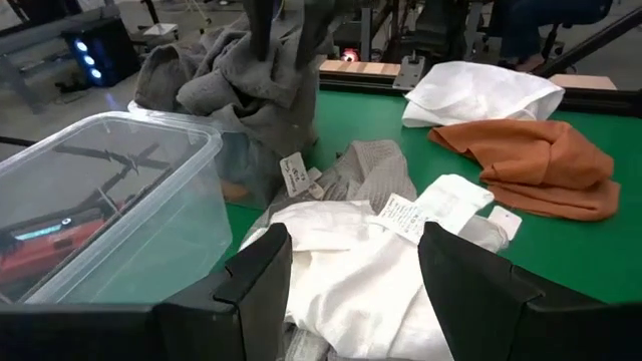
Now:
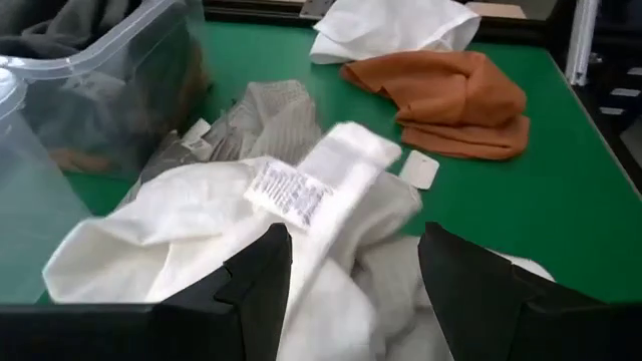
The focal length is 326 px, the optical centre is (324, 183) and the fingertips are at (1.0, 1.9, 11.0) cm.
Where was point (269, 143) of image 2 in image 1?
[371, 190]
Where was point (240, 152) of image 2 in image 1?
[347, 195]
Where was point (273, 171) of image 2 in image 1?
[396, 203]
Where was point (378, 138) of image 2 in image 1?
[476, 187]
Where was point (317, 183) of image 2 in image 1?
[430, 214]
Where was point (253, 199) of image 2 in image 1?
[381, 222]
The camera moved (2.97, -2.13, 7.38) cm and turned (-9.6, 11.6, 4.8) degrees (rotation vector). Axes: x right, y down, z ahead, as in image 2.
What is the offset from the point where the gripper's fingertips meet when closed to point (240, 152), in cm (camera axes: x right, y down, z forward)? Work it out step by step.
Match in image 1: (347, 195)
Lens distortion: small
Corrected for the turn = (347, 195) rotated by (9.6, -11.6, -4.8) degrees = (279, 141)
Shift in x = 279 − 240 = 39 px
Pixels from centre = 279 − 324 = -45 px
Depth = (focal length × move right − pixels from centre × move ahead) ÷ shift = (326 × 2.97 − (-45) × 7.38) ÷ 39 = (968.22 − (-332.1)) ÷ 39 = 1300.32 ÷ 39 = 33.3 cm
Right of the camera = (x − centre x) × depth ÷ focal length = (240 − 324) × 33.3 ÷ 326 = -8.6 cm
Down from the camera = (y − centre y) × depth ÷ focal length = (152 − 183) × 33.3 ÷ 326 = -3.2 cm
Offset = (right, down, depth) − fingertips = (-8.6, -3.2, 33.3) − (1.0, 1.9, 11.0) = (-9.6, -5.1, 22.3) cm
Between the fingers? no
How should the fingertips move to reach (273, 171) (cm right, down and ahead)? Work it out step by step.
Match in image 1: (396, 203)
Lens distortion: small
Corrected for the turn = (396, 203) rotated by (9.6, -11.6, -4.8) degrees = (328, 145)
Shift in x = 328 − 273 = 55 px
Pixels from centre = 328 − 324 = 4 px
Depth = (focal length × move right − pixels from centre × move ahead) ÷ shift = (326 × 2.97 − 4 × 7.38) ÷ 55 = (968.22 − 29.52) ÷ 55 = 938.7 ÷ 55 = 17.1 cm
Right of the camera = (x − centre x) × depth ÷ focal length = (273 − 324) × 17.1 ÷ 326 = -2.7 cm
Down from the camera = (y − centre y) × depth ÷ focal length = (171 − 183) × 17.1 ÷ 326 = -0.6 cm
Offset = (right, down, depth) − fingertips = (-2.7, -0.6, 17.1) − (1.0, 1.9, 11.0) = (-3.7, -2.5, 6.1) cm
Between the fingers? no
